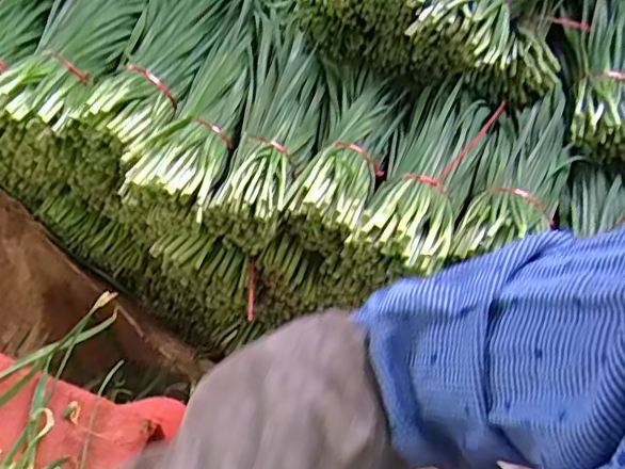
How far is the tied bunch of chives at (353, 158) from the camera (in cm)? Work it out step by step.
Edge pixels: (374, 75), (320, 223)
True size ≈ 17.7 cm
Apparent size = √((374 − 320)² + (223 − 75)²) = 158 px
Focal length ≈ 610 px
Depth = focal length × true size ÷ apparent size = 610 × 17.7 ÷ 158 = 68.3 cm
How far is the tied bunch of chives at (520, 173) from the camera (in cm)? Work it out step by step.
Edge pixels: (558, 85), (492, 248)
True size ≈ 19.6 cm
Apparent size = √((558 − 492)² + (248 − 85)²) = 176 px
Depth = focal length × true size ÷ apparent size = 610 × 19.6 ÷ 176 = 67.9 cm
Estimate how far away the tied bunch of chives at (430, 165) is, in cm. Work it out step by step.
Edge pixels: (461, 82), (391, 257)
True size ≈ 20.7 cm
Apparent size = √((461 − 391)² + (257 − 82)²) = 188 px
Depth = focal length × true size ÷ apparent size = 610 × 20.7 ÷ 188 = 67.2 cm
